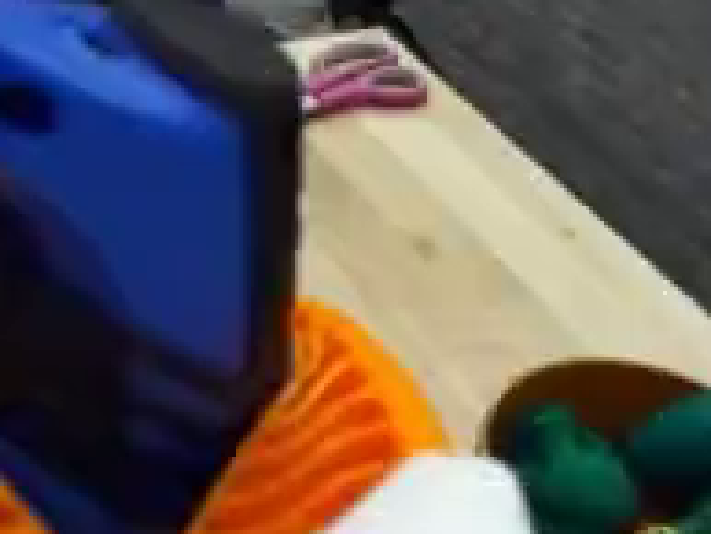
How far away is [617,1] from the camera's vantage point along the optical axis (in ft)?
11.071

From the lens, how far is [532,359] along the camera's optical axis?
0.759m

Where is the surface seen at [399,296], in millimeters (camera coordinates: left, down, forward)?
(-23, 17, 781)

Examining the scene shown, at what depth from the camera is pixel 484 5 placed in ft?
10.654

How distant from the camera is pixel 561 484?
1.874ft

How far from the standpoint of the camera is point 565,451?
0.579 metres

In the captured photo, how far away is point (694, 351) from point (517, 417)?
236mm

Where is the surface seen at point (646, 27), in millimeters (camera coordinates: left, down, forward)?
(-656, -557, 3287)

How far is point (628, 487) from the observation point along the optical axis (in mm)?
576

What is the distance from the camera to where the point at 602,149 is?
9.207 feet

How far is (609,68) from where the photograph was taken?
3089 mm

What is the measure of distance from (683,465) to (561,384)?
0.059 metres

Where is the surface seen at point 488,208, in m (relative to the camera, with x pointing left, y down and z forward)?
(-0.079, -0.037, 0.871)

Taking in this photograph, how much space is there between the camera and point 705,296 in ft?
8.099
